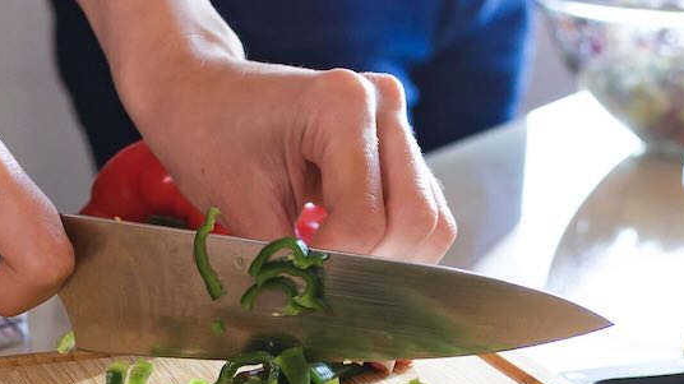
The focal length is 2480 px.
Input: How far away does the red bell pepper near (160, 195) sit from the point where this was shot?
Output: 1007 mm
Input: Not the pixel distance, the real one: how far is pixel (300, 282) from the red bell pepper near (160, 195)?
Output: 200 mm
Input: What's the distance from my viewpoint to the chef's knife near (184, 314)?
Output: 842 mm
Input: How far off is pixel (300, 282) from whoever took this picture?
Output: 818 mm
